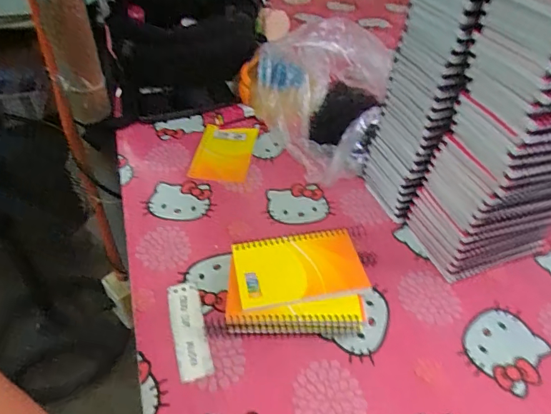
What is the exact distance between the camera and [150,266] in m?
0.484

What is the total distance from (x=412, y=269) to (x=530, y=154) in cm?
17.6

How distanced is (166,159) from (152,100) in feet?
0.591

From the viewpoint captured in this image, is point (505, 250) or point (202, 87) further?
point (202, 87)

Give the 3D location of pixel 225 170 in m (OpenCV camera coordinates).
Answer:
(-0.070, -0.051, 0.599)

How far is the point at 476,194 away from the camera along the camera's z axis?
0.421 meters

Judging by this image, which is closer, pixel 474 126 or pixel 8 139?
pixel 474 126

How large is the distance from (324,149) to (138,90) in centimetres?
36.1

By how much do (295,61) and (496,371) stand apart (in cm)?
53.8

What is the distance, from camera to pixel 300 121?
2.298 feet

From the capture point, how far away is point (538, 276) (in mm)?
480

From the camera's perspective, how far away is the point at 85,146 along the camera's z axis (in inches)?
27.44

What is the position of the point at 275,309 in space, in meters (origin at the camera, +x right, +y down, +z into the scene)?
(0.000, 0.100, 0.415)

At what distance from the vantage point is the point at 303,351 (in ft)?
1.347

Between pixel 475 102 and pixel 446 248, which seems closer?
pixel 475 102

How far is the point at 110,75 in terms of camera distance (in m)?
0.716

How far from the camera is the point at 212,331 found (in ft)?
1.365

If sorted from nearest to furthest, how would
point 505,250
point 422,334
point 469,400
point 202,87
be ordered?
point 469,400 < point 422,334 < point 505,250 < point 202,87

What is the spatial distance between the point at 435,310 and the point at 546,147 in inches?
7.48

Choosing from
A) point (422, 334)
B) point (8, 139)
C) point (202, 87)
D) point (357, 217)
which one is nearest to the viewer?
point (422, 334)

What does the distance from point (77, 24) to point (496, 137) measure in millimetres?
548

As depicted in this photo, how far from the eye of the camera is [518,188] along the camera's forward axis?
391mm

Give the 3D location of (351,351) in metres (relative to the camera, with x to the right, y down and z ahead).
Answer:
(0.073, 0.139, 0.411)
